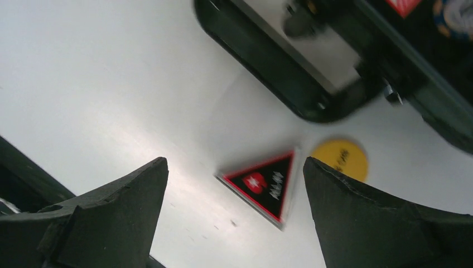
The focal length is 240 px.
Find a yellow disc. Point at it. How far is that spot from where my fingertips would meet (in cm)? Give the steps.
Where the fingertips would meet: at (236, 161), depth ≈ 14.9 cm
Yellow disc: at (339, 153), depth ≈ 18.5 cm
Ahead = object depth - fingertip depth = 18.5 - 14.9 = 3.6 cm
Right of the fingertips ≈ 7.9 cm
Down from the fingertips ≈ -0.2 cm
Total distance = √(ahead² + right² + down²) = √(3.6² + 7.9² + (-0.2)²) = 8.7 cm
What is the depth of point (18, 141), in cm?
19.2
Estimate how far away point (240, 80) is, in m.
0.182
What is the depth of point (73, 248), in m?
0.063
